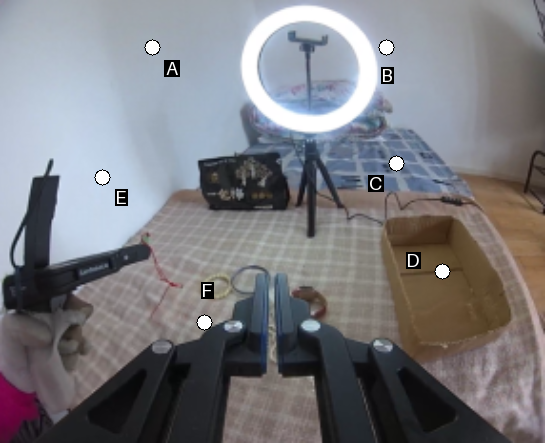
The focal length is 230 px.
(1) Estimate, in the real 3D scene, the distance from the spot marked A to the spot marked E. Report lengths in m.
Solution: Straight line: 0.461 m.
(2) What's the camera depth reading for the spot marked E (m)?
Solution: Maybe 0.478 m.
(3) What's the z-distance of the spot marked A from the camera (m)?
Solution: The camera is 0.526 m from the spot marked A.
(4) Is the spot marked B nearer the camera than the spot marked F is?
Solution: No
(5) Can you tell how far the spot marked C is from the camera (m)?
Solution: 0.804 m, roughly.
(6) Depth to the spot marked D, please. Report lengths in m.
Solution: Maybe 0.327 m.
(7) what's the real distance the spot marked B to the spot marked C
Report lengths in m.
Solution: approx 1.002 m
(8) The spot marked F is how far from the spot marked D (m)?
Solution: Somewhere around 0.419 m.
